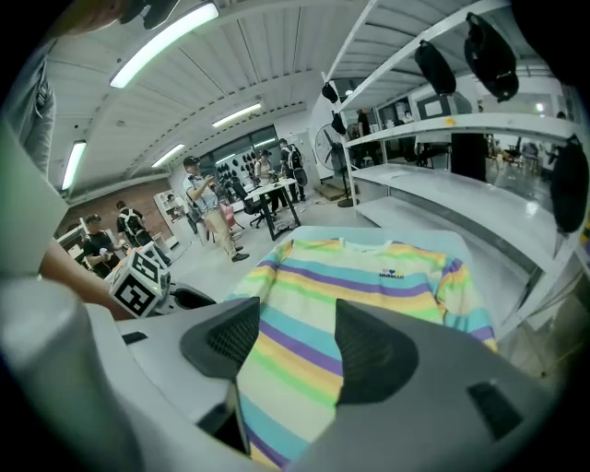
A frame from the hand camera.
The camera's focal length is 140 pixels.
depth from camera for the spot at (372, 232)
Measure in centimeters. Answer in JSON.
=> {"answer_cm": 44.2}
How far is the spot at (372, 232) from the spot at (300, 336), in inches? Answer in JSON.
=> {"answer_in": 15.2}
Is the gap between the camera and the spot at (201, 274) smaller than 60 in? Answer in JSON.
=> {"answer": false}
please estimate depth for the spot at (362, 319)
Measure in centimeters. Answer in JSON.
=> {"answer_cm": 6.5}
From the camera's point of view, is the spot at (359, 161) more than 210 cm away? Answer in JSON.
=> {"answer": true}
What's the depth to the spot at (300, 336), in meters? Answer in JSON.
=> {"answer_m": 0.225}
